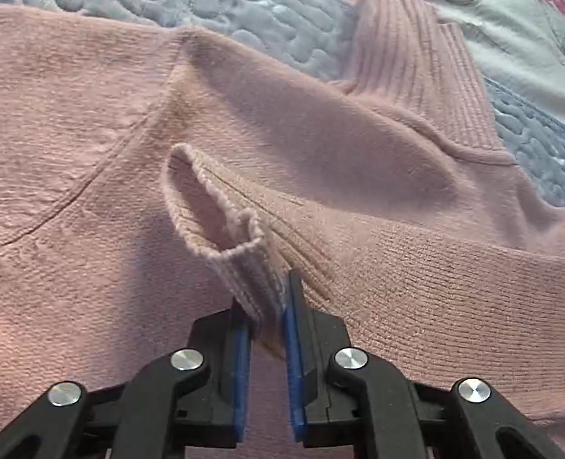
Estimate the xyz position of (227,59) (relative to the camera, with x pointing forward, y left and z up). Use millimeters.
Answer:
(196, 29, 89)

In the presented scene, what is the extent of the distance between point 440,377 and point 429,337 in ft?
0.08

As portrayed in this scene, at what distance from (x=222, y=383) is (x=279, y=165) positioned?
146mm

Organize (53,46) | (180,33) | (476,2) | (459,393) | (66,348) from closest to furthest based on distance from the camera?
(459,393) → (66,348) → (53,46) → (180,33) → (476,2)

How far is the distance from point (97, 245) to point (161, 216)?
3.1cm

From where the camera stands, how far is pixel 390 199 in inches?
9.06

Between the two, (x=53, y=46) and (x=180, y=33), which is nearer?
(x=53, y=46)

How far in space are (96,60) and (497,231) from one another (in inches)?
10.91

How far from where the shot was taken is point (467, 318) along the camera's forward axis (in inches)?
8.74

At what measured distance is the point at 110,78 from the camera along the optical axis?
0.17 m

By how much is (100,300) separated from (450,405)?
0.434 feet

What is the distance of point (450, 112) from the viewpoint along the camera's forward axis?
10.41 inches

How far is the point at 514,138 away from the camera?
0.31 meters

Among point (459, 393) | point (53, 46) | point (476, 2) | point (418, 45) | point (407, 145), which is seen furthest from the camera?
point (476, 2)

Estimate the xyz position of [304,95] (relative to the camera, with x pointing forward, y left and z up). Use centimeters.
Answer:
(20.3, -1.2, 7.1)

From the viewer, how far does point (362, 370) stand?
7.6cm

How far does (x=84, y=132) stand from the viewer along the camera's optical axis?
162 millimetres

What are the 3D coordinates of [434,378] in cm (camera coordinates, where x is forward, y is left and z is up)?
(20.0, -8.4, -8.4)

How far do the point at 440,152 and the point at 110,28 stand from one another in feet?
0.69

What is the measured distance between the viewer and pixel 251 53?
0.20 meters

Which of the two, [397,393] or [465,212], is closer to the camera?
[397,393]

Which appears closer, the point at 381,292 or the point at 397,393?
the point at 397,393

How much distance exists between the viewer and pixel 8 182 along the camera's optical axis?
5.47 inches
